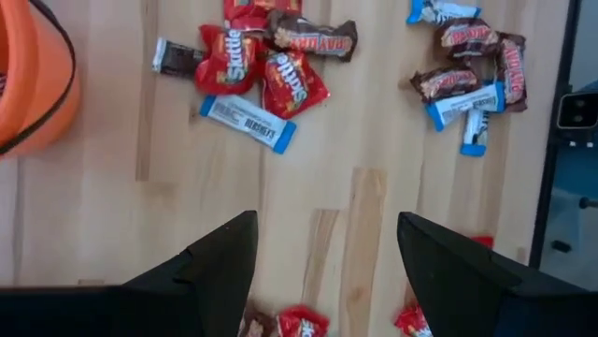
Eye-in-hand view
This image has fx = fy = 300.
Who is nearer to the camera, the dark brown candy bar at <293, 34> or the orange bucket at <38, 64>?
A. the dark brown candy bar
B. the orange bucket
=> B
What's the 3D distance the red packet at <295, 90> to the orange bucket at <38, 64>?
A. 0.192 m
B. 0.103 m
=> A
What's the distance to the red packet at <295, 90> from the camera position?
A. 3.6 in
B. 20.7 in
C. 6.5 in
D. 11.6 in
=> D
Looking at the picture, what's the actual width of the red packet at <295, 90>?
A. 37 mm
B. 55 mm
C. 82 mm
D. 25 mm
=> B
